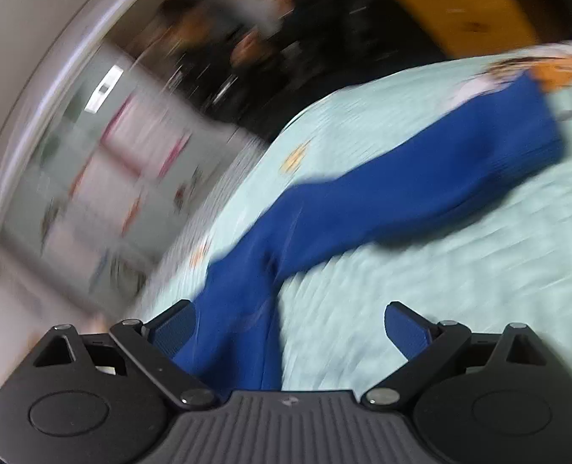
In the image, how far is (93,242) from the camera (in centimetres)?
248.1

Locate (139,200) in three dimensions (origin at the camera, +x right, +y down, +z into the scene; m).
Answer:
(-1.234, -0.265, 2.481)

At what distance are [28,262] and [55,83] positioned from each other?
170.6 cm

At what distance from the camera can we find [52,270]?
2443 millimetres

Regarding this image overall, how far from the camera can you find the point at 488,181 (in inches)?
7.16

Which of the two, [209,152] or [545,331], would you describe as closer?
[545,331]

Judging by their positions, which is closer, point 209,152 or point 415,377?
point 415,377

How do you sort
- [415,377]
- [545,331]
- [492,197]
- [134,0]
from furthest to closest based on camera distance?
[134,0], [492,197], [545,331], [415,377]

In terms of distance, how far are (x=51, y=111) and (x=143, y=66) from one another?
35.87 inches

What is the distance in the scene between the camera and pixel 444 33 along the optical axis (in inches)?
36.09

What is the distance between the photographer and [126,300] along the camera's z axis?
2.671m

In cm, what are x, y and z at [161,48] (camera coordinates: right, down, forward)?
(-111.7, -163.7, 235.3)

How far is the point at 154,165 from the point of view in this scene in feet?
7.979

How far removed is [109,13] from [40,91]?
91.2 centimetres

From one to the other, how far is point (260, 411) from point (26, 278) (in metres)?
3.375

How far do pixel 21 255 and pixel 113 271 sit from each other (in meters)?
1.072

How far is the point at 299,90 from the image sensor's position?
1.096m

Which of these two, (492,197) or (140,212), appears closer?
(492,197)

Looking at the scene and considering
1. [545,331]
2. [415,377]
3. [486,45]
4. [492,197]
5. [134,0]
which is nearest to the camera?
[415,377]

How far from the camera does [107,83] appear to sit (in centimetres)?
215.1

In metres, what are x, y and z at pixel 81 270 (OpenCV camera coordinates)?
(-1.895, 0.364, 2.514)

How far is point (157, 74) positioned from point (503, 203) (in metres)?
2.862

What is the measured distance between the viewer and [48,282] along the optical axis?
2458 millimetres
